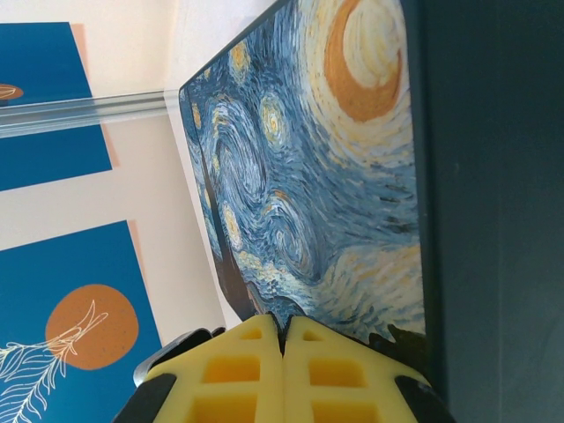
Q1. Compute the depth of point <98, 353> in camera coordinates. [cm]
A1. About 66.5 centimetres

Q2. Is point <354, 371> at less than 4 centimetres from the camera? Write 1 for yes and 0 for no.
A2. 0

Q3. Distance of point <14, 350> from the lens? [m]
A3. About 0.610 metres

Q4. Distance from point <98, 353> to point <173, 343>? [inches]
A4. About 23.0 inches

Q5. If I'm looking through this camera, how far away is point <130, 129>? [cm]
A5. About 73.4 centimetres

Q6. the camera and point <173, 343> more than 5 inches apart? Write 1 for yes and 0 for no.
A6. 1

